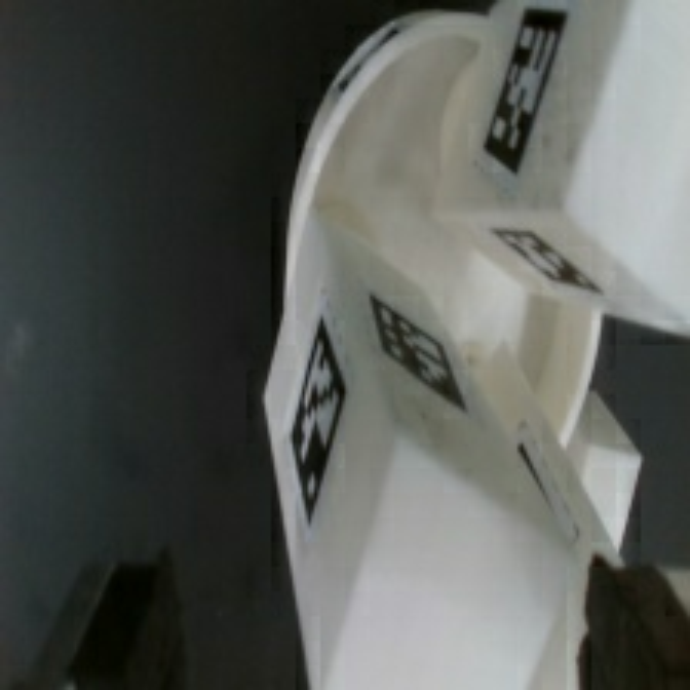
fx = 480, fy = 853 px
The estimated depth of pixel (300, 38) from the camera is 16.0cm.
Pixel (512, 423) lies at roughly 14.1cm from the camera.
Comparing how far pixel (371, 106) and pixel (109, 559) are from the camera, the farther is pixel (109, 559).
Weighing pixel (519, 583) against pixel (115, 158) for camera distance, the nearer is pixel (519, 583).
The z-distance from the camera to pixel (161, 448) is 18.6cm.
